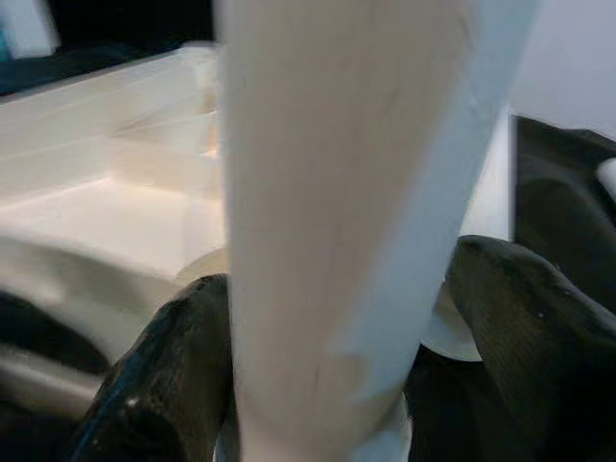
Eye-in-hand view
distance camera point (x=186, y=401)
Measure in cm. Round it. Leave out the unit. 6
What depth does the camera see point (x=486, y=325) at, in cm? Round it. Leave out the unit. 7
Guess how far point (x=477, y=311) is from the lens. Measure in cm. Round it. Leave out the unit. 7
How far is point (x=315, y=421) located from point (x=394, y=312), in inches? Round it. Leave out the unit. 1
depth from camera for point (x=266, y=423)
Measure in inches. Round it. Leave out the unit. 3
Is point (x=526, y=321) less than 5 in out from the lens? Yes.
